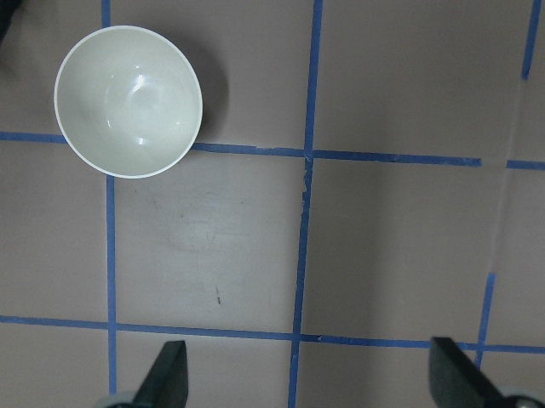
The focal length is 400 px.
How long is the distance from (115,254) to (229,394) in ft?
0.819

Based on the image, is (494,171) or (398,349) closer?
(494,171)

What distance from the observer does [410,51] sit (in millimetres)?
448

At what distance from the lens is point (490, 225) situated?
491mm

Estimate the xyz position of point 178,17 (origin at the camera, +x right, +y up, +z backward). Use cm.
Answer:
(-11.5, 21.1, -45.1)

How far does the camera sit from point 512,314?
1.698 feet

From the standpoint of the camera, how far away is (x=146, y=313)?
1.738 ft

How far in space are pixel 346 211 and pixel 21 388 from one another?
522 mm

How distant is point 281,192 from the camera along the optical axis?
0.490 m

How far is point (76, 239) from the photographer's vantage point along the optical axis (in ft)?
1.680

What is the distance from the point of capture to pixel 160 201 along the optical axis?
0.498m

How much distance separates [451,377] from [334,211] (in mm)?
376

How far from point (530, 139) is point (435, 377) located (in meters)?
0.431

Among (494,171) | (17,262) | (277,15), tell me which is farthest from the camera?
(17,262)

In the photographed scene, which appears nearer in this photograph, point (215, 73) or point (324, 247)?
point (215, 73)

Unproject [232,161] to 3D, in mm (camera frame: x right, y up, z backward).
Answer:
(-57, 51, -484)

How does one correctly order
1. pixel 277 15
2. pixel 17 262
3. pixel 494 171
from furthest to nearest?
1. pixel 17 262
2. pixel 494 171
3. pixel 277 15

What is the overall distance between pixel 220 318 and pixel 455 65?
423 millimetres

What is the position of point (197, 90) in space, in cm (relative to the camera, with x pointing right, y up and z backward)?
(-8.8, 12.1, -42.8)

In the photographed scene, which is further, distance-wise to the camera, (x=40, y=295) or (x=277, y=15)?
(x=40, y=295)

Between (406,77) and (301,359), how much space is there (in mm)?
384

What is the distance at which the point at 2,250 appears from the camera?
0.518 meters

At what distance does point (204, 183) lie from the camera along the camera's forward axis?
0.491 m
